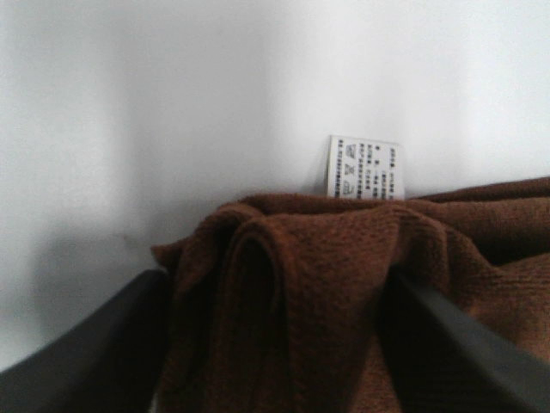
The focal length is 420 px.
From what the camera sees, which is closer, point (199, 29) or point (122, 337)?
point (122, 337)

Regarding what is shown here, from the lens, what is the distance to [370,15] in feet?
0.466

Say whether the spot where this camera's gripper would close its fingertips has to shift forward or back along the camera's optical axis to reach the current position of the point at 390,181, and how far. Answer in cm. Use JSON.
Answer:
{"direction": "forward", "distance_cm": 3.1}

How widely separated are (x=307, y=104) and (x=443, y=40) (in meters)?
0.056

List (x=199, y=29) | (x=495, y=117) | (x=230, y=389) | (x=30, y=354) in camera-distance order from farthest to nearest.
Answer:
(x=495, y=117) → (x=199, y=29) → (x=230, y=389) → (x=30, y=354)

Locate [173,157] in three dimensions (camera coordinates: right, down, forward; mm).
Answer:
(-31, -9, 130)

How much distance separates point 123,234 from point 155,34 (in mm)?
60

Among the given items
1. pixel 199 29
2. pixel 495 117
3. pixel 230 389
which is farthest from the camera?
pixel 495 117

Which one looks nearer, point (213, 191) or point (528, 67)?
point (213, 191)

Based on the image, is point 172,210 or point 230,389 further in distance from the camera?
point 172,210

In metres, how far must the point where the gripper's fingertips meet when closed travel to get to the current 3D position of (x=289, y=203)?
0.030

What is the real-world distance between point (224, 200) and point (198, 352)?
4.6cm

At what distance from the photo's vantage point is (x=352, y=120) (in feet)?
0.475

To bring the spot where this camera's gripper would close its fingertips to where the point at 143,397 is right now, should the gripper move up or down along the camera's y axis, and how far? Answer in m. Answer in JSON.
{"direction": "down", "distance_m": 0.022}

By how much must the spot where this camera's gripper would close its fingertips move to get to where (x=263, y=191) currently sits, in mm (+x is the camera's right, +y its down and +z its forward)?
(-3, -30, 18)

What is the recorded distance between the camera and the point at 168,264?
0.398ft

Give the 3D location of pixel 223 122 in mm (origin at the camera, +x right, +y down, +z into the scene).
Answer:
(-16, -20, 133)

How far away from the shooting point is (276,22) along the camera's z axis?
13.4 cm

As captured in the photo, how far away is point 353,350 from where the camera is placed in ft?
0.332

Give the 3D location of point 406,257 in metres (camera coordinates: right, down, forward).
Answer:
(0.037, 0.020, 0.119)

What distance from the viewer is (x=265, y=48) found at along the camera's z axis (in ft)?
0.439

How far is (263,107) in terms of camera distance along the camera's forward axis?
0.446 feet

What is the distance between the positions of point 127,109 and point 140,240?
0.039 metres

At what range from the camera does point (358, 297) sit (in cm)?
10.1

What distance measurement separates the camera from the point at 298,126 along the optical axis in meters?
0.140

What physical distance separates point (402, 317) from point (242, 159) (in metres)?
0.066

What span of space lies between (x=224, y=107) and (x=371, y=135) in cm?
5.2
